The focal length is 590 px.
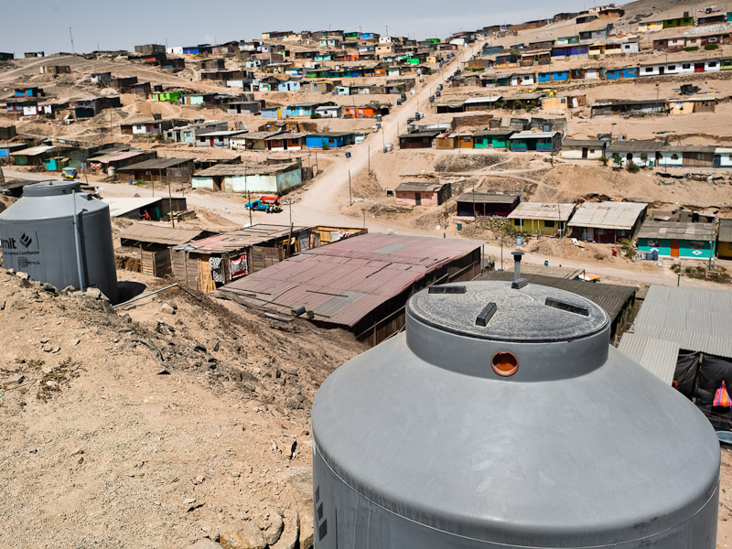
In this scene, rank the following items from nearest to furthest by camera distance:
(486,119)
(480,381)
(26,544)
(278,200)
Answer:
(480,381), (26,544), (278,200), (486,119)

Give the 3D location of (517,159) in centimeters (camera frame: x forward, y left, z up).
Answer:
(5587, -1445, 1096)

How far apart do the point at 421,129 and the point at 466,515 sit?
66747mm

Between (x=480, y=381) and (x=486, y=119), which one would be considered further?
(x=486, y=119)

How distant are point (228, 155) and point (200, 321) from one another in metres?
53.9

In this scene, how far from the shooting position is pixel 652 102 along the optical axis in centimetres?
6584

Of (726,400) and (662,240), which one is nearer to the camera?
(726,400)

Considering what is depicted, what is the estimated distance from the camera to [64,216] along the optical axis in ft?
51.9

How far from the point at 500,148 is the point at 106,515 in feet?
187

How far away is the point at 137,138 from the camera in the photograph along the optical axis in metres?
77.5

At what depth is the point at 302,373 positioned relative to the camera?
15.2m

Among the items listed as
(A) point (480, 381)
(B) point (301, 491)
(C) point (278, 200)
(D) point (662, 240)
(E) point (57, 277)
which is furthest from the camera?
(C) point (278, 200)

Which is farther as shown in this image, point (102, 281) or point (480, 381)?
point (102, 281)

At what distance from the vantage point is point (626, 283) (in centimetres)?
3390

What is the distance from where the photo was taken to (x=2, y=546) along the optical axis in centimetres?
748

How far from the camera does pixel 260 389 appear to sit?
13.4 meters

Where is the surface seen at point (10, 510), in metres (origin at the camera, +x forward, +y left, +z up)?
(8.06, 4.87, -3.23)

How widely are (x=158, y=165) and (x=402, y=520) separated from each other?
59.1m

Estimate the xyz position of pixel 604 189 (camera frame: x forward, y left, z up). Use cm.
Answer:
(4837, -1971, 700)

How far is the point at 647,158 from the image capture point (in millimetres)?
51568

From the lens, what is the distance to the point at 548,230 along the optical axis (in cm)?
4340

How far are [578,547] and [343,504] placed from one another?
6.90 ft

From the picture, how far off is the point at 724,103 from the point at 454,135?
1267 inches
